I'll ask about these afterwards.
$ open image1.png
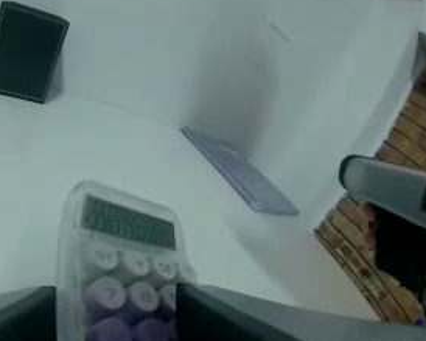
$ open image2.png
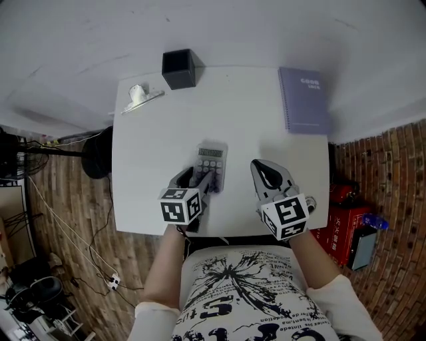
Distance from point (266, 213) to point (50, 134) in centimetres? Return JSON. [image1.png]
{"answer_cm": 36.9}
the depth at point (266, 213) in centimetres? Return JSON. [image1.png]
{"answer_cm": 43.3}
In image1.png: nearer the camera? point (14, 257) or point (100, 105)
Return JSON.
{"answer": "point (14, 257)"}
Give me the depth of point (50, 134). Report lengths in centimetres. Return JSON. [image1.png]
{"answer_cm": 23.0}
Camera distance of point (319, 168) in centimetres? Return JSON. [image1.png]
{"answer_cm": 82.3}
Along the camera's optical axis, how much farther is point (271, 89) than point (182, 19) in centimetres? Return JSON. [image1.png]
{"answer_cm": 24.9}
